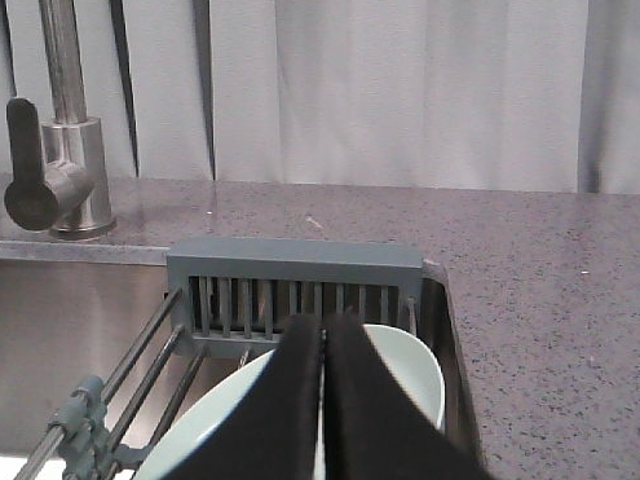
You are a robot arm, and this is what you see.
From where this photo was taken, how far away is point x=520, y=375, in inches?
About 13 in
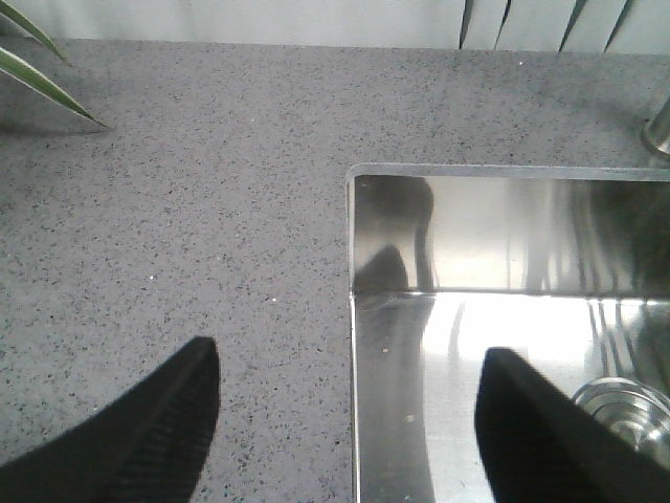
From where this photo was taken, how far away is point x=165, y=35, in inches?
About 21 in
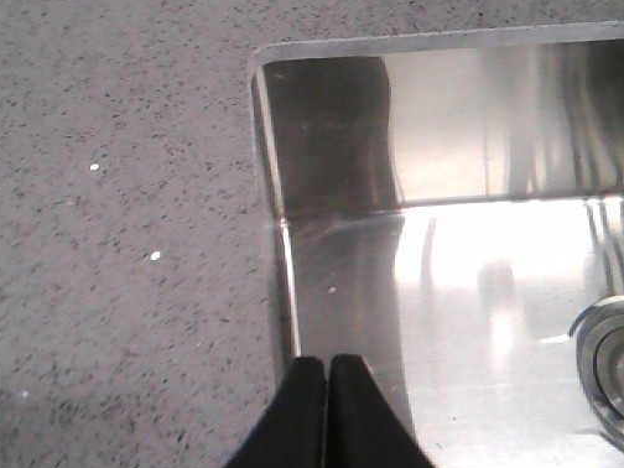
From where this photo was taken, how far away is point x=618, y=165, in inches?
About 21 in
